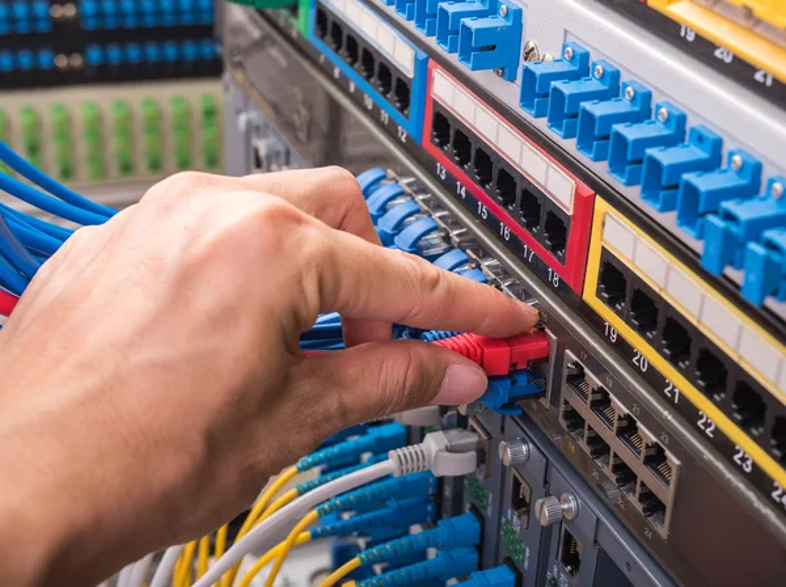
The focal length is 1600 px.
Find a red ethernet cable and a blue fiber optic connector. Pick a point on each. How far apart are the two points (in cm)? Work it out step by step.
Red ethernet cable: at (495, 351), depth ~ 46.8 cm
Blue fiber optic connector: at (429, 540), depth ~ 54.8 cm
Offset across the image ~ 7.0 cm
Depth offset = 54.8 - 46.8 = 8.0 cm
Distance = sqrt(offset across the image**2 + depth offset**2) = sqrt(7.0**2 + 8.0**2) = 10.6 cm
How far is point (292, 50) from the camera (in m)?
0.66
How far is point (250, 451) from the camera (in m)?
0.42
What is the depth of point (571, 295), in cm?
46.4
